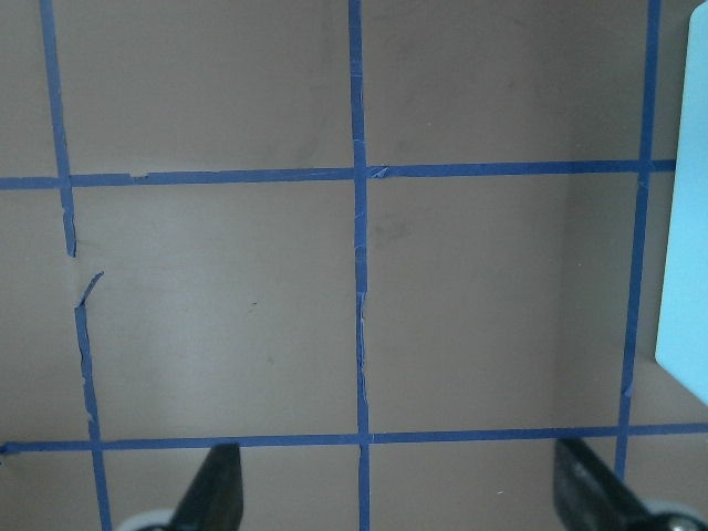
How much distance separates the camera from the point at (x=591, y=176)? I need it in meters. Looks like 0.431 meters.
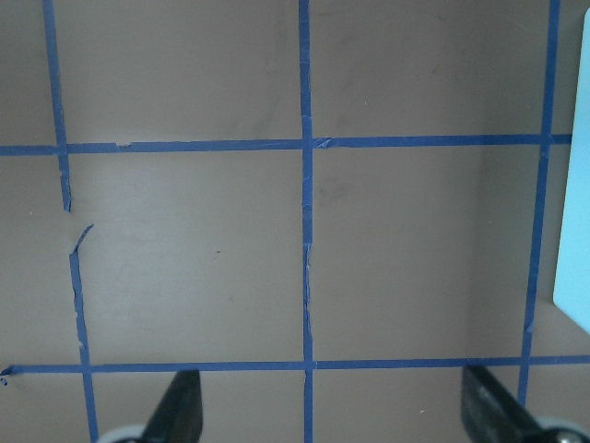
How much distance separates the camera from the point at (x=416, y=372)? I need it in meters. Looks like 0.475 meters.
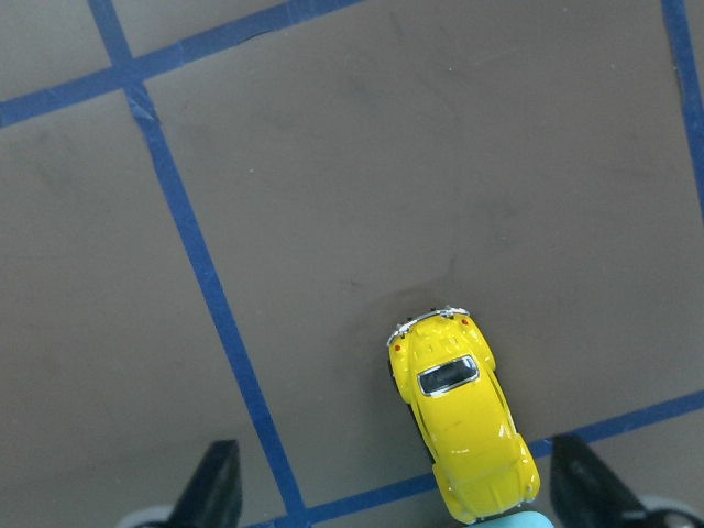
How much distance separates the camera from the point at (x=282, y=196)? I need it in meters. Looks like 0.239 meters.
